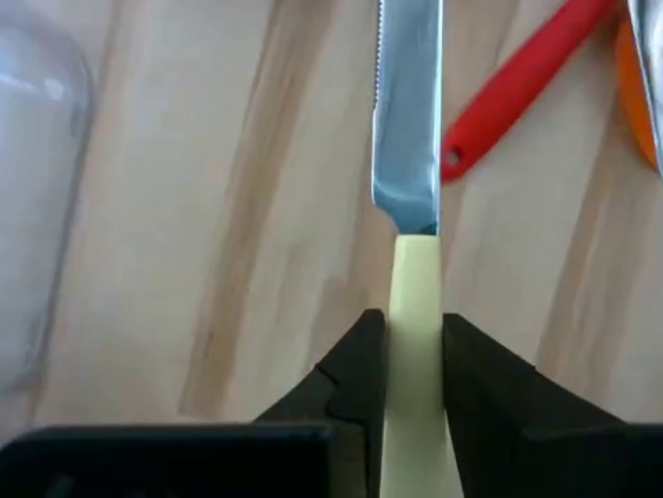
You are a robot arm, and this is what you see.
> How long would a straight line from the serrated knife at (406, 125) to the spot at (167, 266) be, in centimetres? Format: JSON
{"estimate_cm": 12}
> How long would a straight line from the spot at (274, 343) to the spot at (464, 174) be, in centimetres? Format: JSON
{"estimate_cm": 10}
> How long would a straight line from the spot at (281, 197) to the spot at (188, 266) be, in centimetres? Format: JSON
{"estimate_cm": 5}
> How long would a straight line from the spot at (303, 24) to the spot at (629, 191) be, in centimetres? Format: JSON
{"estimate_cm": 14}
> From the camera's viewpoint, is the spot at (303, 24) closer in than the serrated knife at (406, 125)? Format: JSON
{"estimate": false}
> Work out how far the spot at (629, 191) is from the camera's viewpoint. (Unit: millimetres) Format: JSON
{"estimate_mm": 165}
